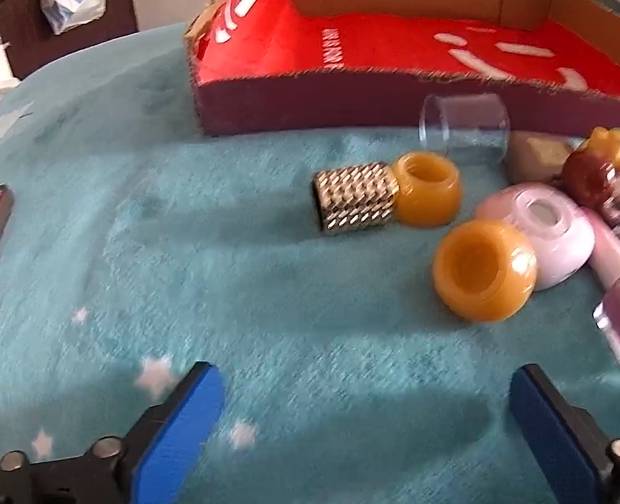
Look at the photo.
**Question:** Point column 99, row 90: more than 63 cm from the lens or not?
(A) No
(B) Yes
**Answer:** A

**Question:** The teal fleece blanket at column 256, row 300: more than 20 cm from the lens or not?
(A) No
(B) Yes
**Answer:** A

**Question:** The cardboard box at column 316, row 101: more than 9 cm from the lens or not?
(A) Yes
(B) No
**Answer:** A

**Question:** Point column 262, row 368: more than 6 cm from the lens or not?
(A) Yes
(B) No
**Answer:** A

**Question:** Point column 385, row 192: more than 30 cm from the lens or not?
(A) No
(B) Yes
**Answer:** A

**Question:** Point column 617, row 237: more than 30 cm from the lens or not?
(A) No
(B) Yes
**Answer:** A

